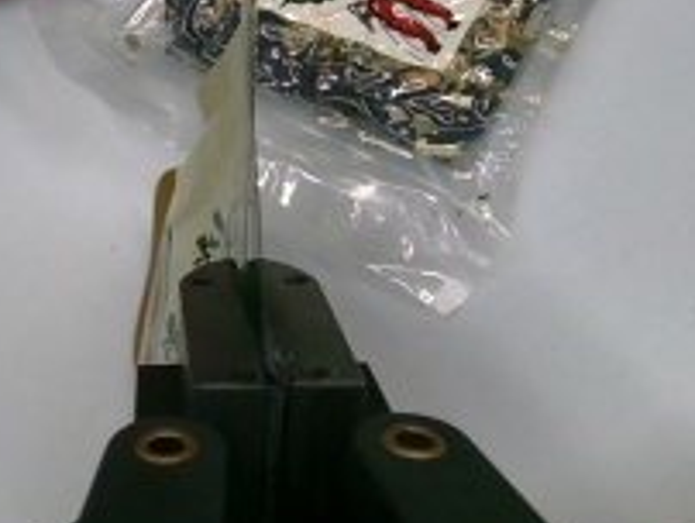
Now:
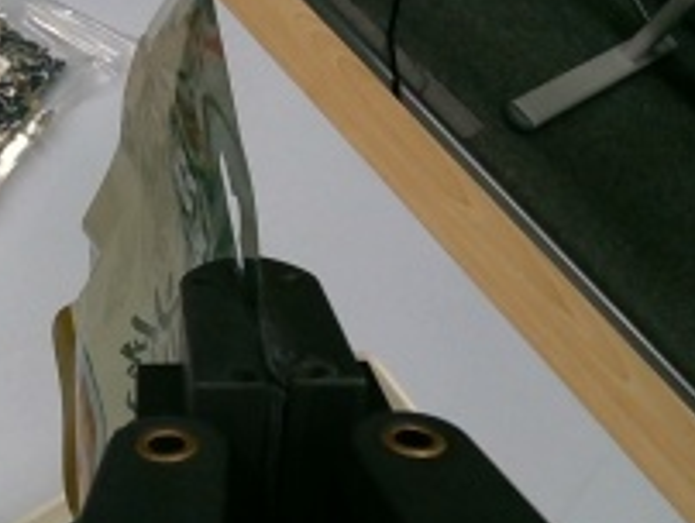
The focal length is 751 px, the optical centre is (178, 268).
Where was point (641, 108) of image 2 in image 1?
out of view
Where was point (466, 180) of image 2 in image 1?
out of view
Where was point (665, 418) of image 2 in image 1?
out of view
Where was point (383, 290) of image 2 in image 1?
out of view
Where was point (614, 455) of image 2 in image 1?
out of view
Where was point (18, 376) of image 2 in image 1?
[665, 280]
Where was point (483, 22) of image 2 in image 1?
out of view
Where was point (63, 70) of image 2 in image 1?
out of view
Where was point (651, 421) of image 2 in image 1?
out of view
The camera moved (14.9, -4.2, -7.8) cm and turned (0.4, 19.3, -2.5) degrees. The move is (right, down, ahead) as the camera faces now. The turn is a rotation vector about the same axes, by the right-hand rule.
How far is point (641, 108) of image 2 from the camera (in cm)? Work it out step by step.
Same point in image 1: out of view, so can't triangulate
Depth by eye ≈ 155.6 cm
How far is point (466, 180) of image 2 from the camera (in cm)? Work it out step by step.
Same point in image 1: out of view, so can't triangulate
Depth by eye ≈ 50.4 cm
